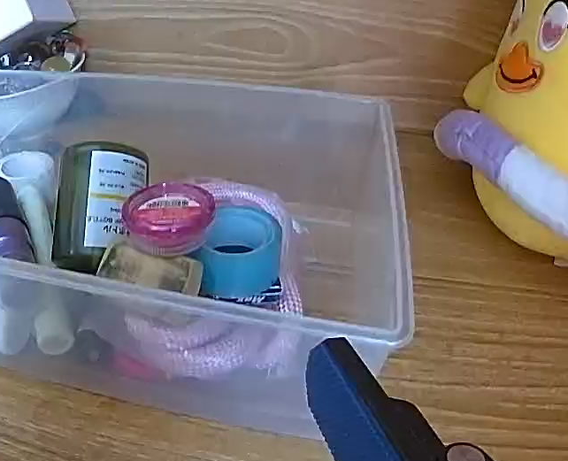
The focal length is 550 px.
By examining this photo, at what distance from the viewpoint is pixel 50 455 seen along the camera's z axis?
0.191 m

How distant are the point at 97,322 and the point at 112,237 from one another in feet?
0.152

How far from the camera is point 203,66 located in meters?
0.397

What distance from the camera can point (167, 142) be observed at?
309 mm

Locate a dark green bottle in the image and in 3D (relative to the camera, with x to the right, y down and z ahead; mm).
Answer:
[100, 194], at (-75, -15, 215)

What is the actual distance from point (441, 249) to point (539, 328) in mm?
75

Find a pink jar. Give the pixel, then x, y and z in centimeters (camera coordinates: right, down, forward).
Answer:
(168,216), at (-4.2, -0.5, 19.8)

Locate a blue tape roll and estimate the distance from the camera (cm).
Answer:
(241, 251), 22.0 cm

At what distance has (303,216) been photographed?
32.2 centimetres

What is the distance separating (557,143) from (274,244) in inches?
5.95

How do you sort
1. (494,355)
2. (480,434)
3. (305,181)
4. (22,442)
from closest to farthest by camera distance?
(22,442) < (480,434) < (494,355) < (305,181)

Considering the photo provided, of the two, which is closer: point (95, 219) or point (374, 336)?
point (374, 336)

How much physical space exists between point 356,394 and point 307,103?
0.701 feet

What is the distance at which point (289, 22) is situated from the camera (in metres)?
0.373

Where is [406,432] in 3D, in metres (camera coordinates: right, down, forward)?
(0.022, 0.033, 0.085)

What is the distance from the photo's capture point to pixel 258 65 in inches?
15.54

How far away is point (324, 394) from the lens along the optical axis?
10.8 cm

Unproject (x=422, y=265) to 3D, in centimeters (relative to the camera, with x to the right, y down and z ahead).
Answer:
(7.8, 2.0, 29.9)

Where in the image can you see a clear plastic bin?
(387, 229)

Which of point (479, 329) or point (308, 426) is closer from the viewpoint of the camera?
point (308, 426)

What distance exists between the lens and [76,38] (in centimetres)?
36.5
